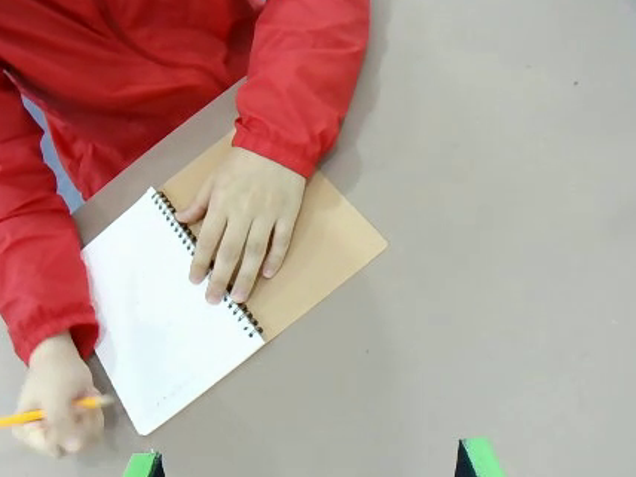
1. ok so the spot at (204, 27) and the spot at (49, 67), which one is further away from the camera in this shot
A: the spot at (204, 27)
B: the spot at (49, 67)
A
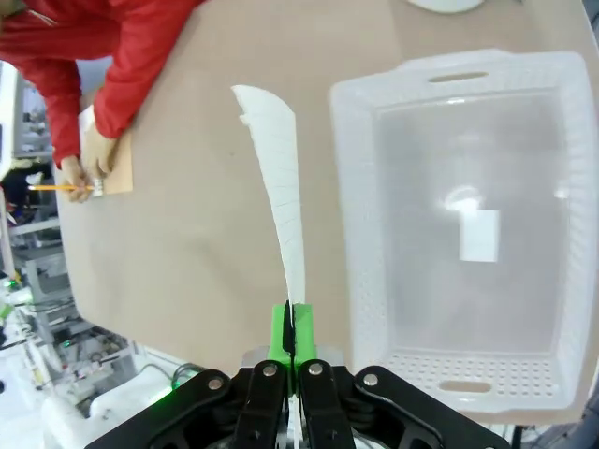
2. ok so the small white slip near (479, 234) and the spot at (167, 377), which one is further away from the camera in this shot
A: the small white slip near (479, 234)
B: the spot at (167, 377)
B
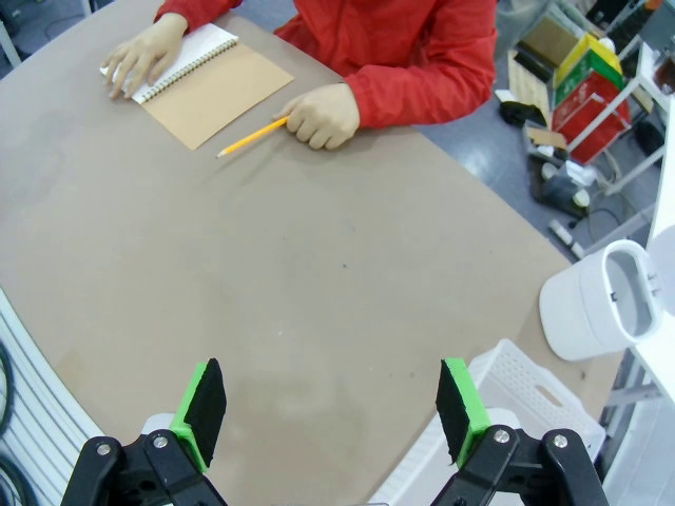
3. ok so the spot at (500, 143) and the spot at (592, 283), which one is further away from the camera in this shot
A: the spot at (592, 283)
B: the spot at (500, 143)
B
